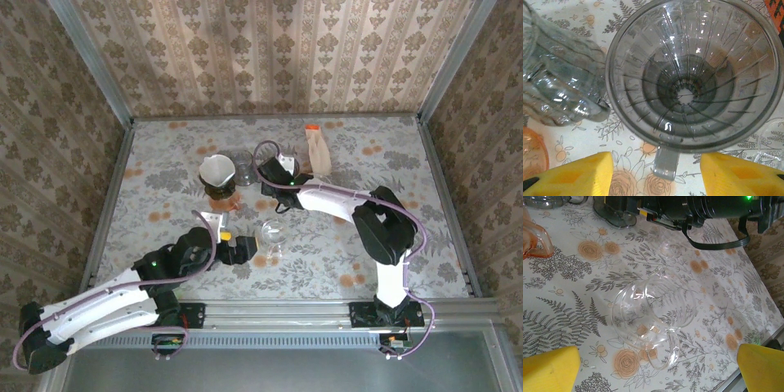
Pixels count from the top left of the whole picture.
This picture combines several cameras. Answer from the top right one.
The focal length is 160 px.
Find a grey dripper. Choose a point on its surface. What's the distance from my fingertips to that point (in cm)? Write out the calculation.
Where the fingertips would meet: pixel (656, 158), depth ≈ 9.3 cm
Grey dripper: pixel (694, 78), depth ≈ 15.5 cm
Forward = object depth - fingertip depth = 15.5 - 9.3 = 6.2 cm
Right of the fingertips ≈ 3.7 cm
Down from the fingertips ≈ -5.5 cm
Straight-line distance = √(forward² + right² + down²) = √(6.2² + 3.7² + (-5.5)²) = 9.1 cm
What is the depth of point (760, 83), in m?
0.094
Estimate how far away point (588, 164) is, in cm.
7.4
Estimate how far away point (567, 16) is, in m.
0.233
